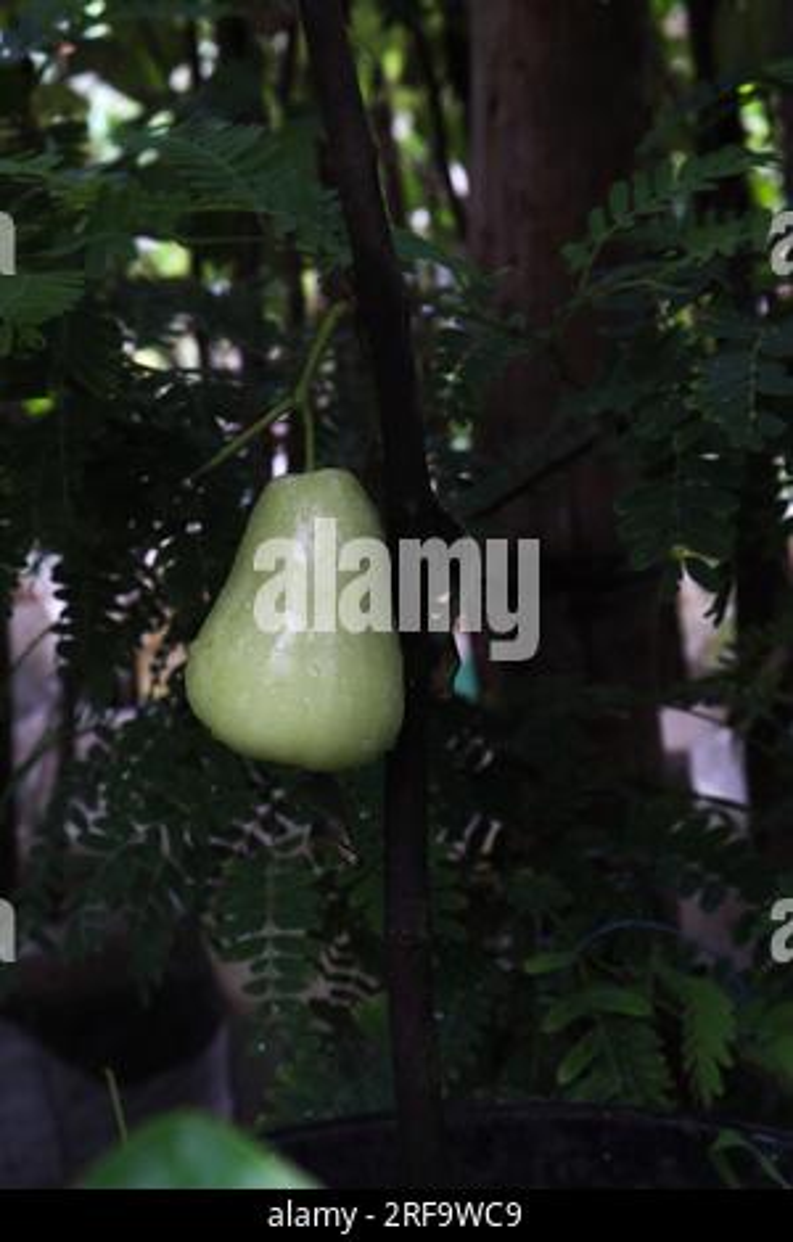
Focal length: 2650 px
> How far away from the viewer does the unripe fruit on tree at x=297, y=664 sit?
57.9 cm
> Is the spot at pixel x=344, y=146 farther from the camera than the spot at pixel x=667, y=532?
No
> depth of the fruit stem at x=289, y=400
58.5 cm
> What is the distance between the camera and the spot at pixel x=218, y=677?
58.5 cm
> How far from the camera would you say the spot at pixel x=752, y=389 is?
64.3 cm
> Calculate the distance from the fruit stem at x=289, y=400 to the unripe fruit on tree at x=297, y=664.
5.9 cm
